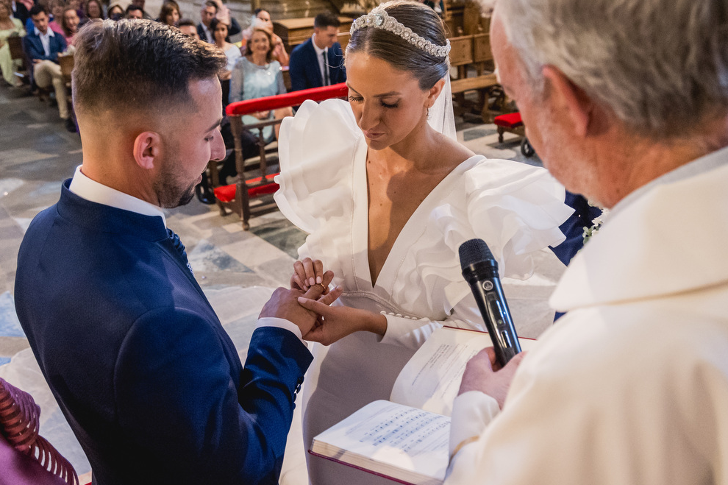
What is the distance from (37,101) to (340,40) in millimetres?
5311

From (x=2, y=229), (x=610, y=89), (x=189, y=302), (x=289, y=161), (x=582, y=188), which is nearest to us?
(x=610, y=89)

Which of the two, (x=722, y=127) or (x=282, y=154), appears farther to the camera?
(x=282, y=154)

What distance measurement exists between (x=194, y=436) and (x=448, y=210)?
3.46ft

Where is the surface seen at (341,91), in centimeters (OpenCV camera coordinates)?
(-18, -121, 497)

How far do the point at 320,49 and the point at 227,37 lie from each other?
2802 mm

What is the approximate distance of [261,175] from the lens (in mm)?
5552

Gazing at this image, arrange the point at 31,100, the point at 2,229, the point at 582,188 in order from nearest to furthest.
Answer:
the point at 582,188
the point at 2,229
the point at 31,100

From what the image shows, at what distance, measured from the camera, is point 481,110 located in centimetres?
818

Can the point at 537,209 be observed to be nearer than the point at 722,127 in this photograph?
No

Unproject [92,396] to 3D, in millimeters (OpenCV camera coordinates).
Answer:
(-505, 286, 1127)

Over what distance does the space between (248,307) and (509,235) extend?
2.54m

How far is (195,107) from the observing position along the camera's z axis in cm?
128

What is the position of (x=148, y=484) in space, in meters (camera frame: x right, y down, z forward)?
(-0.44, 0.49, 1.24)

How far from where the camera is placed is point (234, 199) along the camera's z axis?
5326 millimetres

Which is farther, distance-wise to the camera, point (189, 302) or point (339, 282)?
point (339, 282)

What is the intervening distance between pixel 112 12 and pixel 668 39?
9.53 meters

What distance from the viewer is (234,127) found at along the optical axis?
493 cm

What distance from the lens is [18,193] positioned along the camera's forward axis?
599 centimetres

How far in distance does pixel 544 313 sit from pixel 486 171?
223 centimetres

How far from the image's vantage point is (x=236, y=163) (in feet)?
17.6

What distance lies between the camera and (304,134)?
7.24ft

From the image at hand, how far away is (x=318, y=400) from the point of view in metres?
2.02
